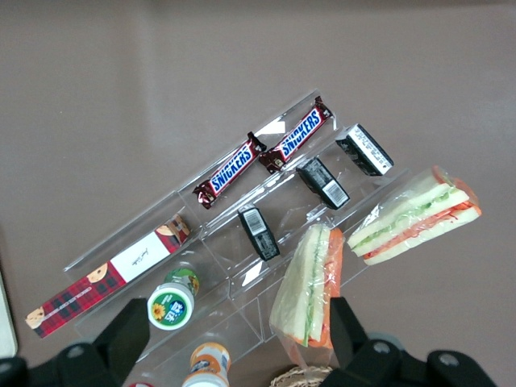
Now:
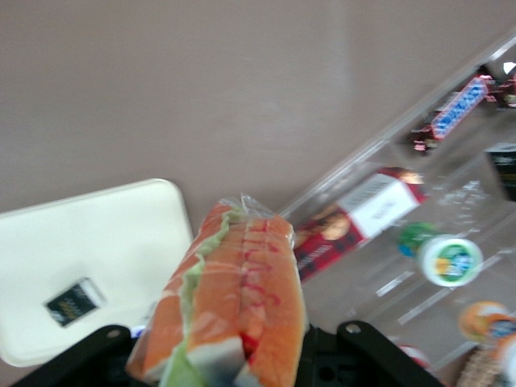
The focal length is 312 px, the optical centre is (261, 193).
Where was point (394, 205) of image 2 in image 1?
[149, 253]
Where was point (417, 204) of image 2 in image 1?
[171, 253]
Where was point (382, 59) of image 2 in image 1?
[180, 121]
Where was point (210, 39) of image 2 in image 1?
[26, 94]
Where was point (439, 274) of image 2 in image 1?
[157, 318]
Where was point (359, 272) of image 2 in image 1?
hidden
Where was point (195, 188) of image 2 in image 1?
[7, 226]
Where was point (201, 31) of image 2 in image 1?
[18, 86]
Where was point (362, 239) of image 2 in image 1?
[121, 282]
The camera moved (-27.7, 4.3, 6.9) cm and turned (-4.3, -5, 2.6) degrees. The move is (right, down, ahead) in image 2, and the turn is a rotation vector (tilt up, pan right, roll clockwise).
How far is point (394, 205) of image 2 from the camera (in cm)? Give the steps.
Match in image 1: (149, 253)
Lens distortion: small
Corrected for the turn = (149, 253) rotated by (4.3, 5, -2.6) degrees = (182, 232)
Shift in x = 182 - 394 = -212 px
Pixels from centre = 182 - 261 = -79 px
Depth = (focal length * move right - pixels from centre * move ahead) / shift = (312 * (-27.7) - (-79) * 6.9) / (-212) = (-8642.4 - (-545.1)) / (-212) = -8097.3 / (-212) = 38.2 cm
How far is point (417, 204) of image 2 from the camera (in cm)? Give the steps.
Match in image 1: (171, 253)
Lens distortion: small
Corrected for the turn = (171, 253) rotated by (4.3, 5, -2.6) degrees = (203, 231)
Shift in x = 203 - 417 = -214 px
Pixels from centre = 203 - 261 = -58 px
Depth = (focal length * move right - pixels from centre * move ahead) / shift = (312 * (-27.7) - (-58) * 6.9) / (-214) = (-8642.4 - (-400.2)) / (-214) = -8242.2 / (-214) = 38.5 cm
